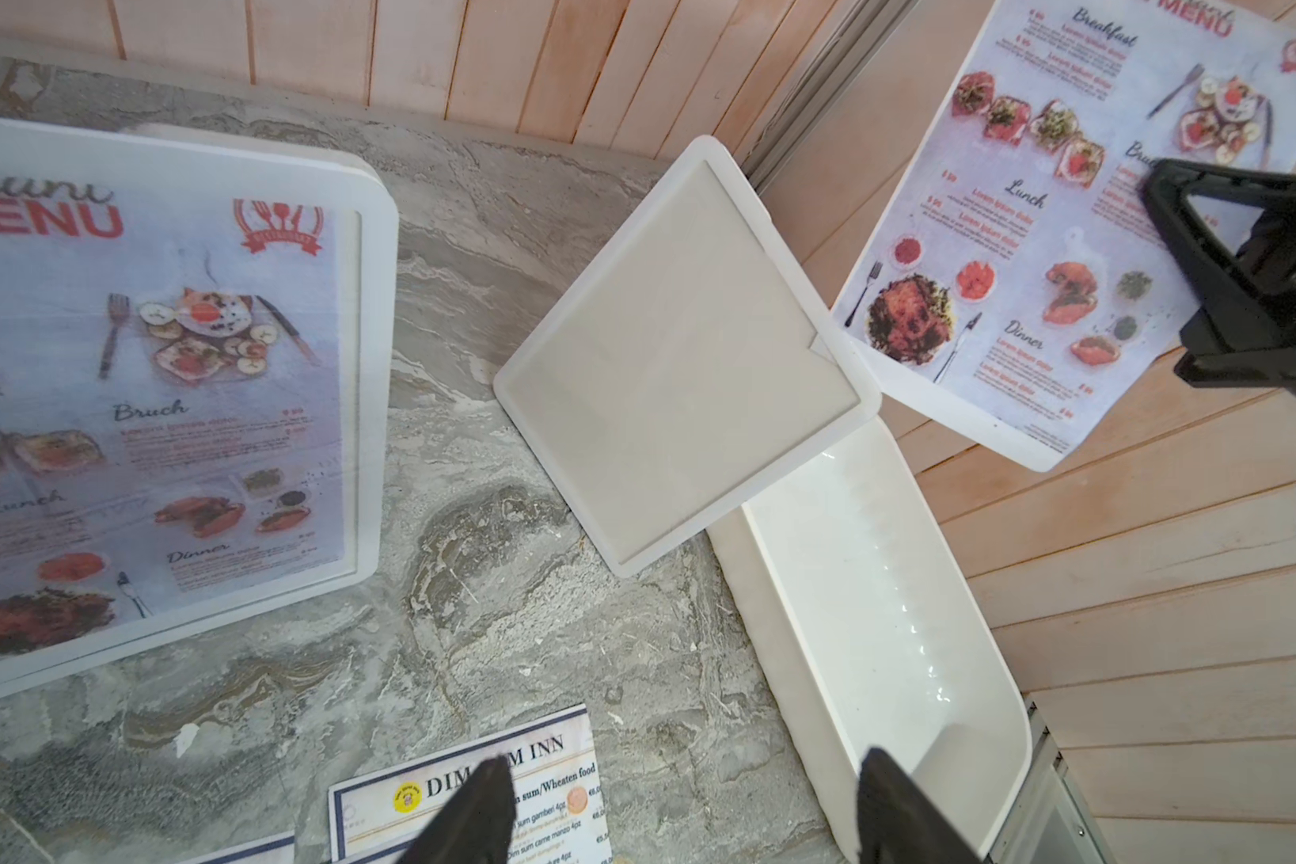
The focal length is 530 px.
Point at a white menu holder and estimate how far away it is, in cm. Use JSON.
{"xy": [668, 393], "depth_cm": 31.7}
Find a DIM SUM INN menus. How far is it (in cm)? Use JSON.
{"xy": [1016, 294], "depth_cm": 24.4}
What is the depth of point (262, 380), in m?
0.18
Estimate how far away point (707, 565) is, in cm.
43.9
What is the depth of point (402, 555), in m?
0.32
